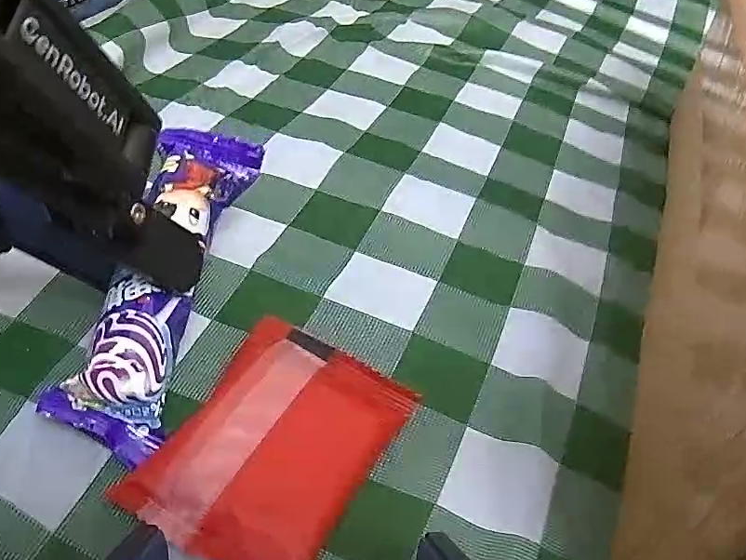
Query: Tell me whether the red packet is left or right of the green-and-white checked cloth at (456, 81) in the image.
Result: left
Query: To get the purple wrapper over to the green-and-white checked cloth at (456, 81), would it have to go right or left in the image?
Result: right
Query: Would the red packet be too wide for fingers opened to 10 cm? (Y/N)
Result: N
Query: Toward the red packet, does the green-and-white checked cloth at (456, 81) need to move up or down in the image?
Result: down
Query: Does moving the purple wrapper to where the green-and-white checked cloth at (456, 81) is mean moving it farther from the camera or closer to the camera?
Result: farther
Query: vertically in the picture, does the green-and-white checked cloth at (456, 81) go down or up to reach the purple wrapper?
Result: down
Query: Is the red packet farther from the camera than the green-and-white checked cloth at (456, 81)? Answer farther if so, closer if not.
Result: closer
